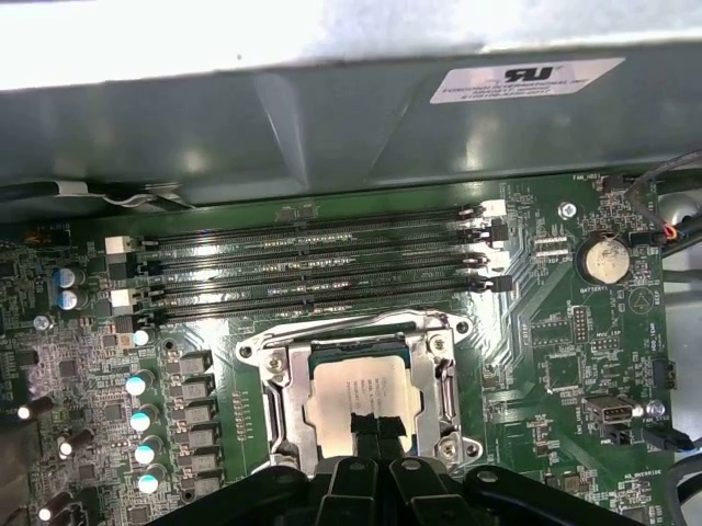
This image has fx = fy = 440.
**Can you tell how far pixel <21, 128> is from the camera? Report lengths in cm. Just the number.**
8.3

**Farther one, pixel <83, 499> or pixel <358, 503>?**
pixel <83, 499>

**Determine whether pixel <57, 509> is located at a distance greater than 30 centimetres from the camera.**
No.

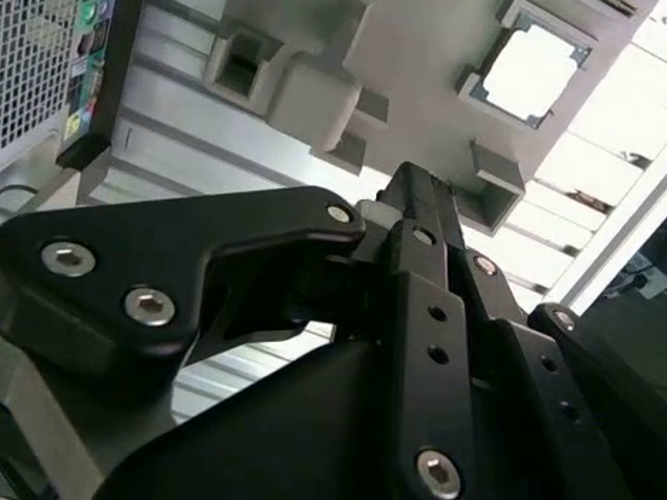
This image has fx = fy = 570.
**Can you tell how far pixel <96, 14> is from the camera? Report lengths in cm. Just the number.**
30.7

**Farther one, pixel <332, 235> or pixel <355, 133>?**
pixel <355, 133>

**Determine whether pixel <506, 381> is located at a distance greater than 4.2 centimetres from the camera.**
Yes.

